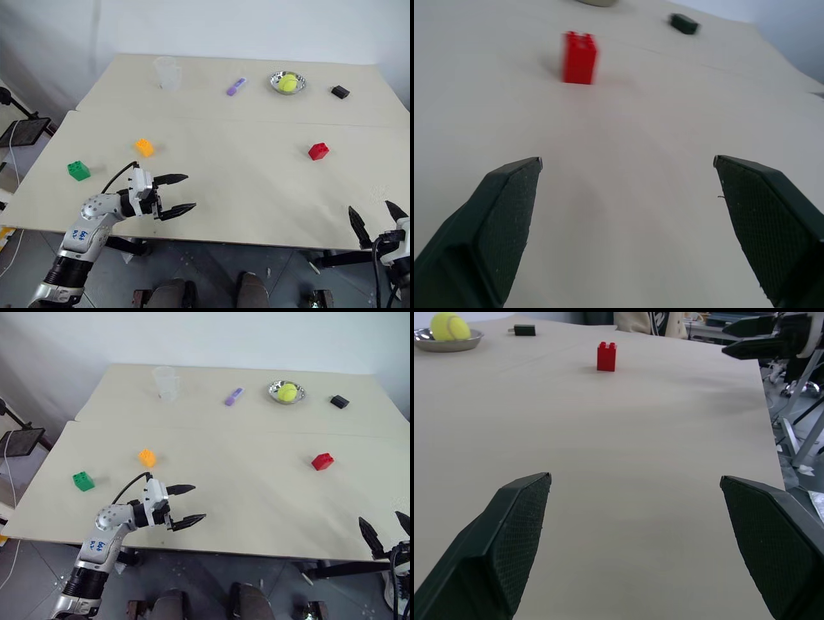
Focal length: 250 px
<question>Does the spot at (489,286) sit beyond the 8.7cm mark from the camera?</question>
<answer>No</answer>
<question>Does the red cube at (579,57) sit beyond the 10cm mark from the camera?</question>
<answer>Yes</answer>
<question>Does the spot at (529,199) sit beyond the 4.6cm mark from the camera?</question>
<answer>Yes</answer>
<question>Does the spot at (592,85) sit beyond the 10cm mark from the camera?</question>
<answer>Yes</answer>
